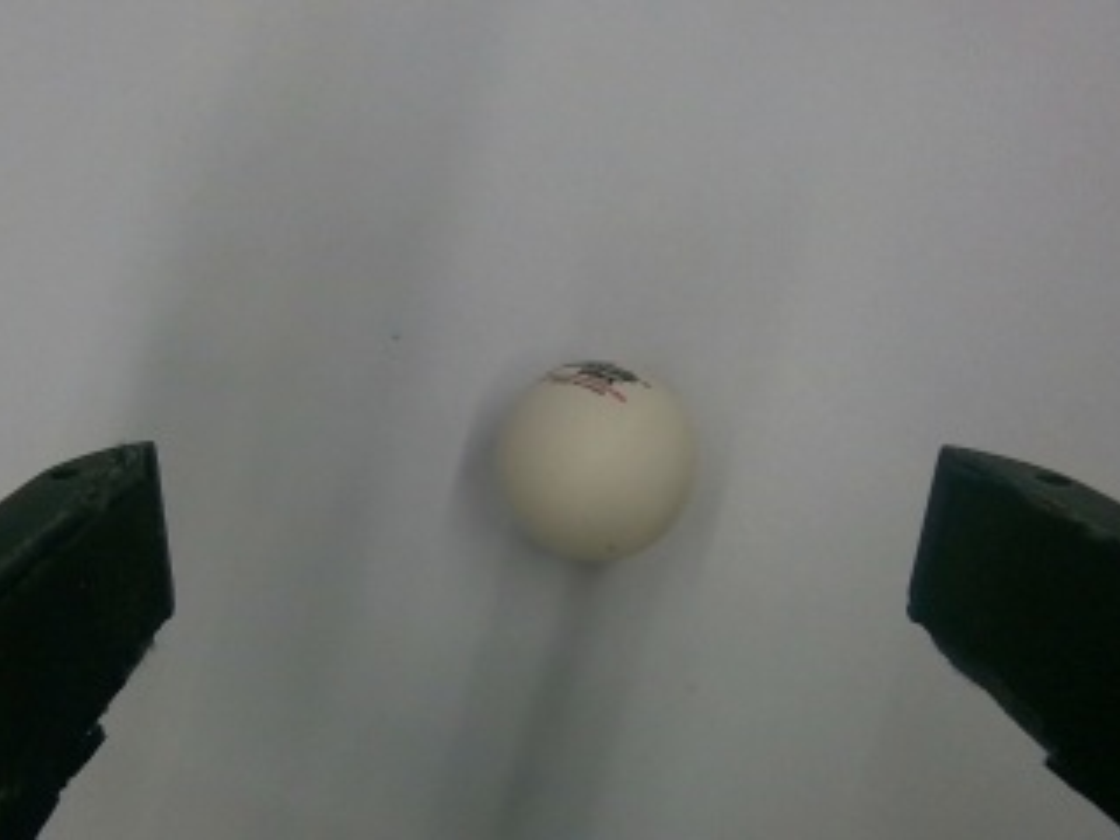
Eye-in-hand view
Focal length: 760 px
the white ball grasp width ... 3.7 cm
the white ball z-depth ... 14.0 cm
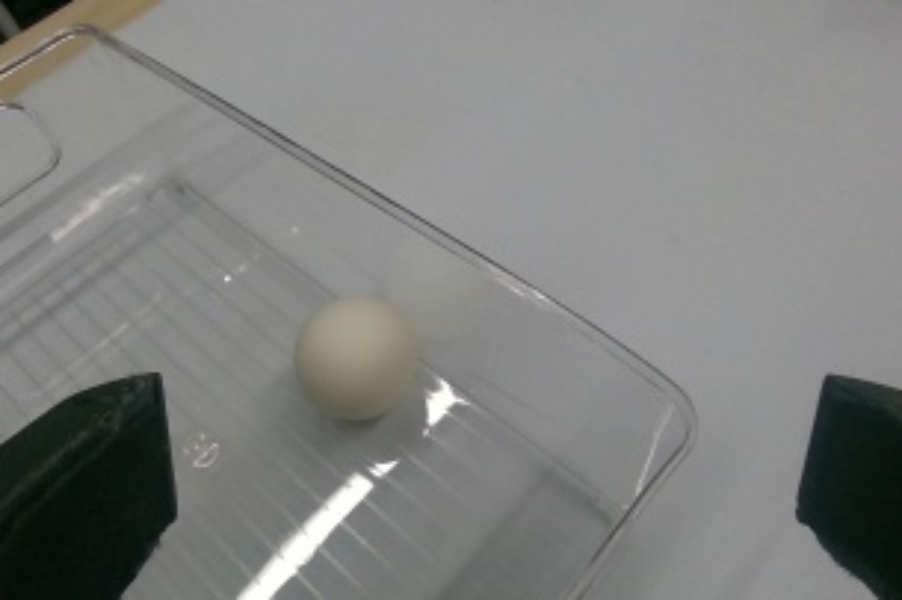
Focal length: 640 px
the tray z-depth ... 28.9 cm
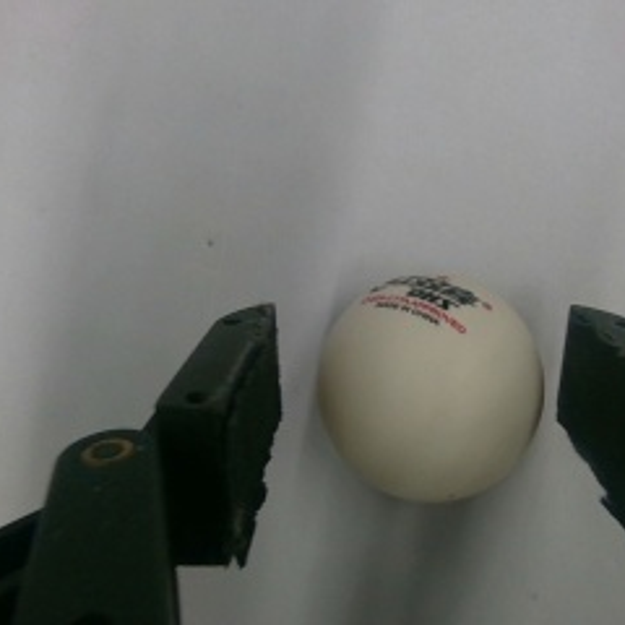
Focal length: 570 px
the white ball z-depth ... 8.7 cm
